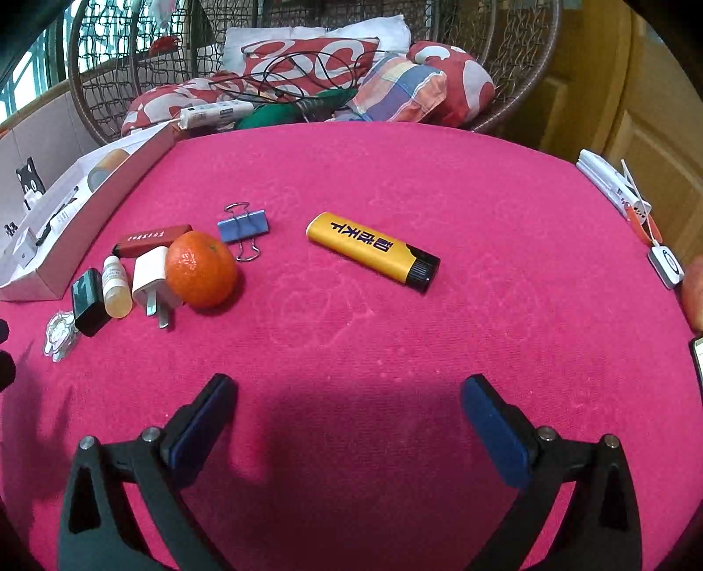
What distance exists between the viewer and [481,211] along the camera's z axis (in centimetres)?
19.1

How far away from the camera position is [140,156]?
0.23 meters

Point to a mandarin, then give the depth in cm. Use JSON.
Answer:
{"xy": [201, 268], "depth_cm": 11.2}

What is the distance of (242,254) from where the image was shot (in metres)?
0.16

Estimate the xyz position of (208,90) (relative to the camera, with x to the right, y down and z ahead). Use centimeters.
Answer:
(-30.1, -44.6, 39.5)

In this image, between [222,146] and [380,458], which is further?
[222,146]

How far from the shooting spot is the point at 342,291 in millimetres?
144

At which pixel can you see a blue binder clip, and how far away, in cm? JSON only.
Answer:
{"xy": [243, 226], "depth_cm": 16.1}

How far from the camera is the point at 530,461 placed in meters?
0.05

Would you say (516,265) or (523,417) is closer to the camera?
(523,417)

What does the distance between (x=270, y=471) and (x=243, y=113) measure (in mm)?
496

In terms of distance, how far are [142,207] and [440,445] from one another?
0.31 metres

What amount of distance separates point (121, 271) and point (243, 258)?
0.09m

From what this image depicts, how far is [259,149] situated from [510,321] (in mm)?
289

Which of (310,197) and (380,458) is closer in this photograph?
(380,458)

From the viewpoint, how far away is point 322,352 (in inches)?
4.84

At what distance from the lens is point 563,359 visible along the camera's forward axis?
115mm

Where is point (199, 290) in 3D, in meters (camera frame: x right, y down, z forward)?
(-0.071, -0.003, 0.115)

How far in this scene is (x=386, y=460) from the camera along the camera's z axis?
9.4 cm
